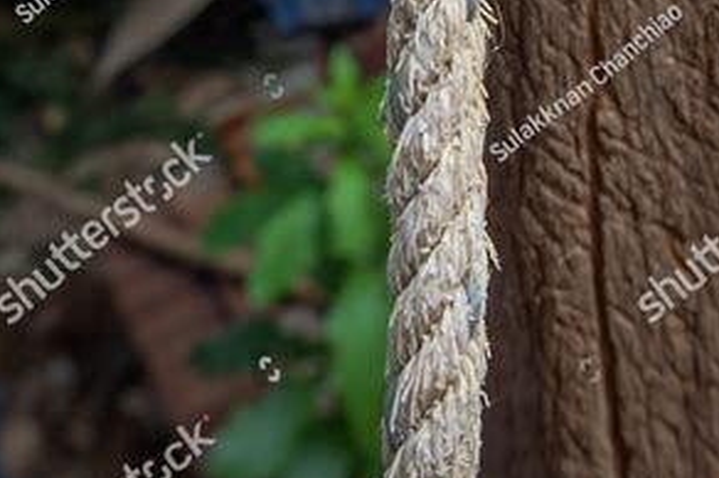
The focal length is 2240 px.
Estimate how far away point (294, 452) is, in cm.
138.6
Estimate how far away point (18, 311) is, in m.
1.846
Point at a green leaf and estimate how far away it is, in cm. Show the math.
Pixel: (360, 353)
Endpoints: (360, 269), (370, 457)
Size in pixels = √((370 − 360)² + (457 − 269)²) = 188 px
True size ≈ 11.1 cm
Depth = focal length × true size ÷ size in pixels = 2240 × 11.1 ÷ 188 = 132.3 cm
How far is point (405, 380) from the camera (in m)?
0.668
